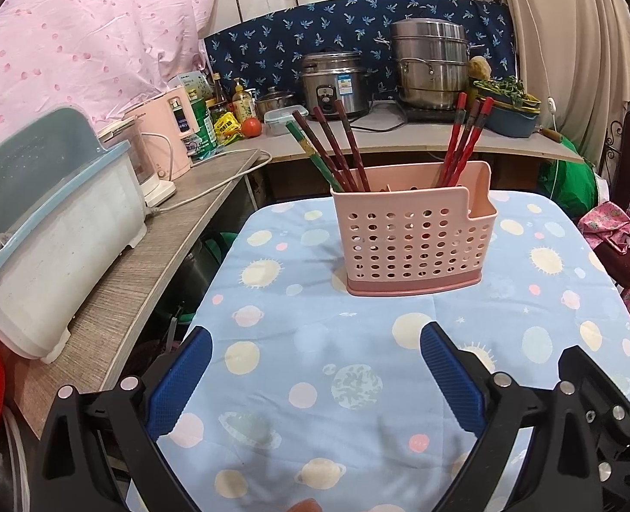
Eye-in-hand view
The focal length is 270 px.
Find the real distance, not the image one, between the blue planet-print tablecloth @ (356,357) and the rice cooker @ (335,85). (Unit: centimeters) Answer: 86.3 centimeters.
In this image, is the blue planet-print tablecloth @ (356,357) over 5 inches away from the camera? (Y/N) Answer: Y.
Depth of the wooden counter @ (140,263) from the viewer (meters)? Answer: 0.373 meters.
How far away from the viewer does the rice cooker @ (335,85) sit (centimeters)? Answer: 77.9 centimeters.
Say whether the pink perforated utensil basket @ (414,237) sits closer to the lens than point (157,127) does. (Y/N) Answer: Y.
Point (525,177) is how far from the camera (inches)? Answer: 27.5 inches.
